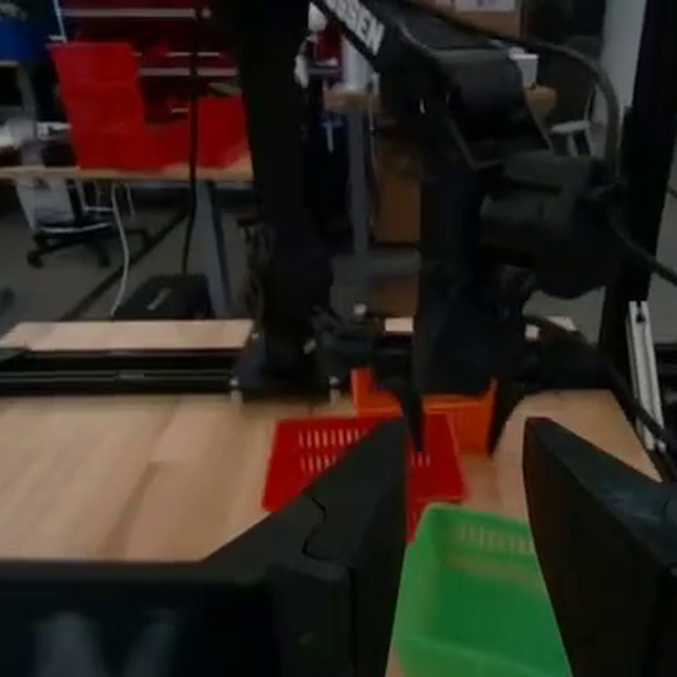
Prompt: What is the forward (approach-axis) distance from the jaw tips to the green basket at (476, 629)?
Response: approximately 9.2 in

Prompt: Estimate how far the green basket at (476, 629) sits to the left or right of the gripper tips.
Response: right by 1.1 in

